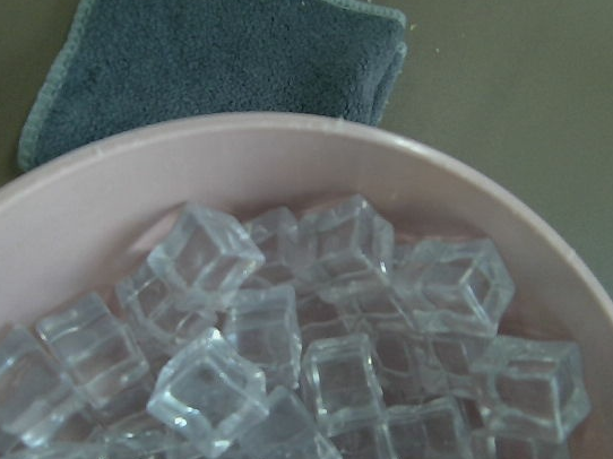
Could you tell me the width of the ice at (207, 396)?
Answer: 0.030 metres
